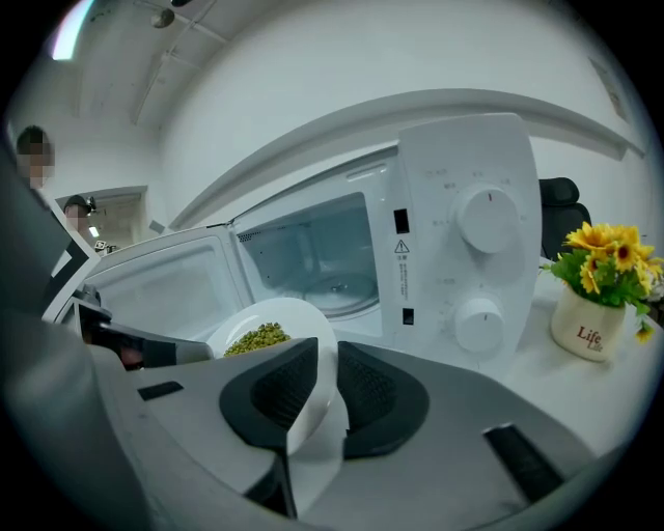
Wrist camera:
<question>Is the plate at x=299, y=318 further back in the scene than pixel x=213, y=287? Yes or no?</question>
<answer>No</answer>
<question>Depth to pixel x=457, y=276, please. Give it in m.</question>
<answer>0.096 m</answer>
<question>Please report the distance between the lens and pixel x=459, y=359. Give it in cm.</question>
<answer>10.9 cm</answer>
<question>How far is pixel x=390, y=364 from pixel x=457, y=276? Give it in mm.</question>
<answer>80 mm</answer>
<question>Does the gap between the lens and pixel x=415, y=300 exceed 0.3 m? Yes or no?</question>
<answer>No</answer>
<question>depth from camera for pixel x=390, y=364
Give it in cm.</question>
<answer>6.8 cm</answer>
